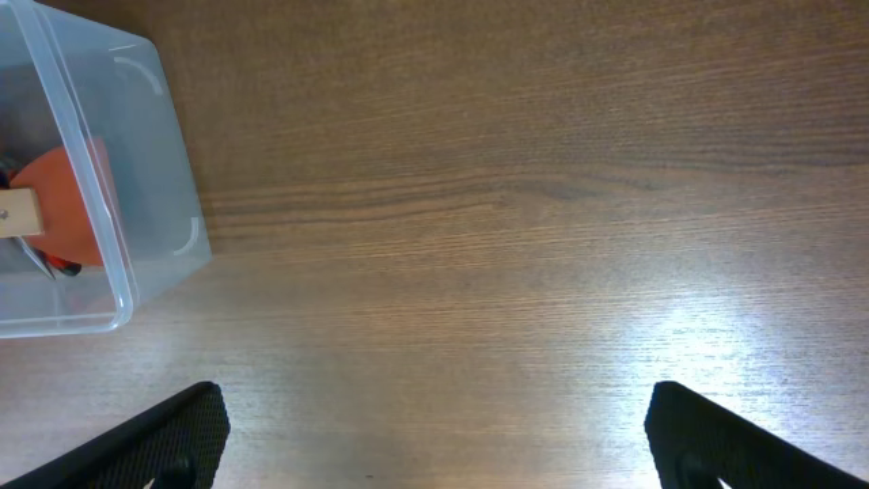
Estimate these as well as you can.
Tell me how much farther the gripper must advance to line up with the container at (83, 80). 17.9 centimeters
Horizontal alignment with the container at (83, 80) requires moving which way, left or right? left
